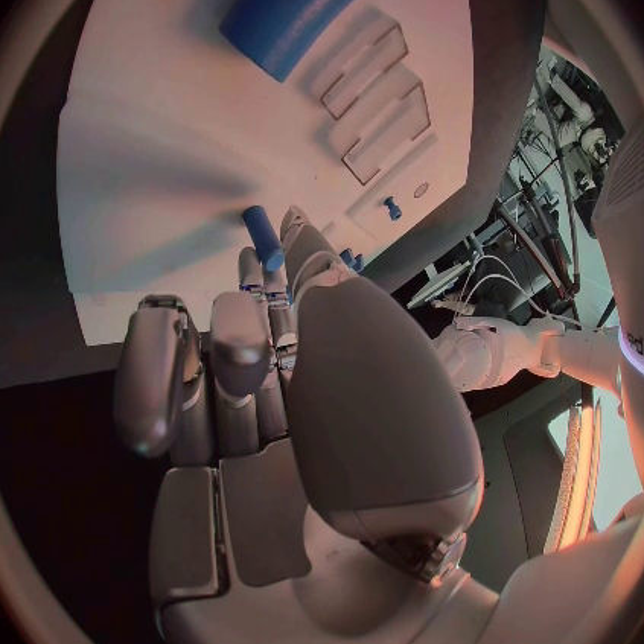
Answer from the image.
Q1. Report the depth value at the spot at (166, 259). Report lengths in centimetres. Return JSON.
A1. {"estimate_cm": 12.9}

Q2. How far is the spot at (404, 271) from me, looking through this camera in centimetres? Return JSON.
A2. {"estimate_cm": 55.0}

Q3. How much more distant than the spot at (297, 111) is the spot at (361, 216) in centimetres? Return JSON.
A3. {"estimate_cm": 11.7}

Q4. What is the true 3D distance from the spot at (381, 250) to the spot at (361, 216) in centimetres? Return JSON.
A4. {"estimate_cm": 13.3}

Q5. depth of the spot at (230, 186)
Report lengths in centimetres. Return JSON.
A5. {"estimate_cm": 11.4}

Q6. Along the viewing direction, how far away is the spot at (381, 250) in centimetres? Return JSON.
A6. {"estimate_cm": 33.0}

Q7. In this picture, how far from the camera is the spot at (204, 194) in centimetres? Return JSON.
A7. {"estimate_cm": 10.8}

